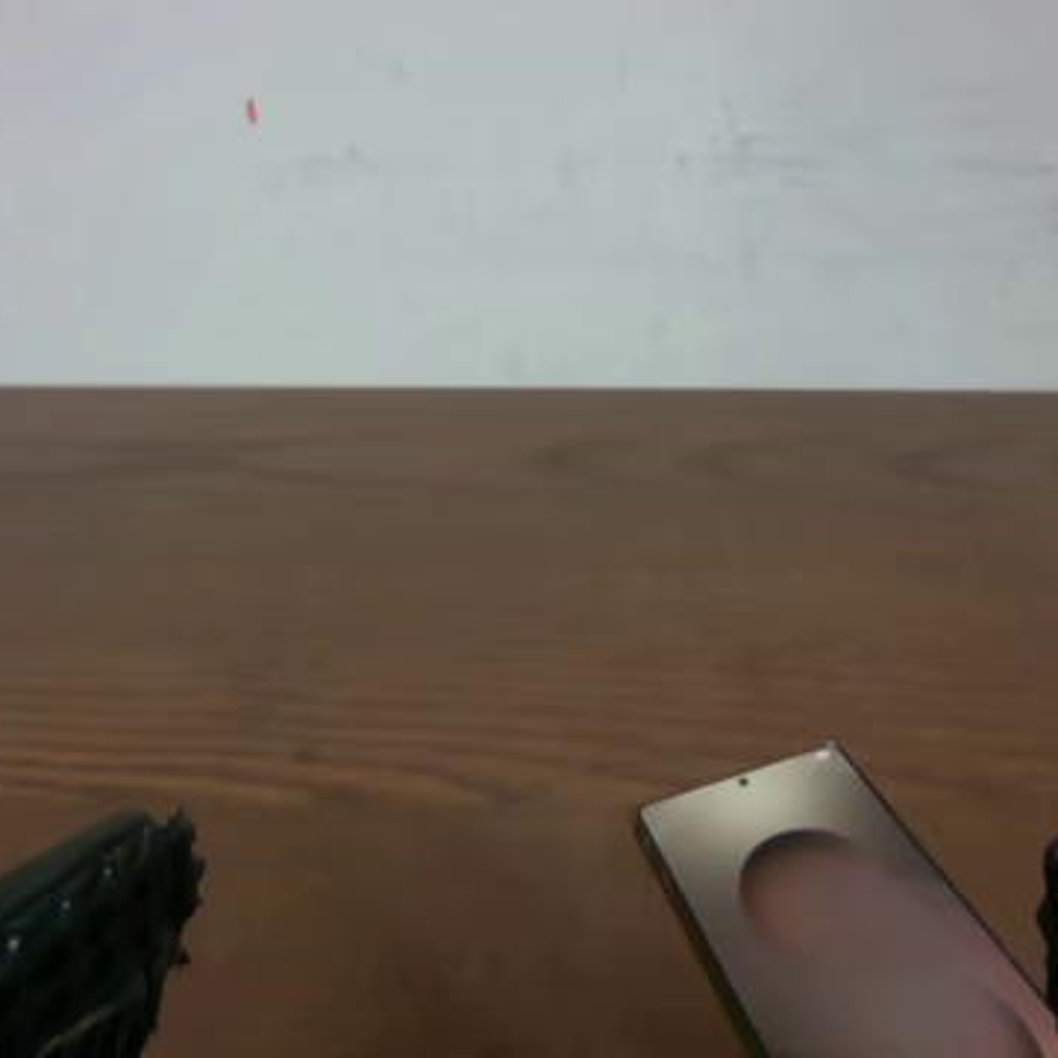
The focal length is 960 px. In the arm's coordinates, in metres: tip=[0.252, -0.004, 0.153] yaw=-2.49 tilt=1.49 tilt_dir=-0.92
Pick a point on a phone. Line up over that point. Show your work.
Phone: at (859, 968)
Where the gripper would land: below the image
Offset right in the image: about 0.067 m
Offset up in the image: about 0.096 m
Image right, in the arm's axes = (cos(yaw), sin(yaw)) = (cos(-2.49), sin(-2.49)) = (-0.795, -0.606)
Image up, in the arm's axes = (-sin(yaw), cos(yaw)) = (0.606, -0.795)
Move = offset right * image right + offset up * image up = 0.067 * (-0.795, -0.606) + 0.096 * (0.606, -0.795) = (0.005, -0.117) m
New position = tip + move = (0.252, -0.004) + (0.005, -0.117) = (0.257, -0.121) m
Length of the move = sqrt(0.005^2 + (-0.117)^2) = 0.117 m
Lined up before the move (within 0.02 m)? 0.117 >= 0.02, so no
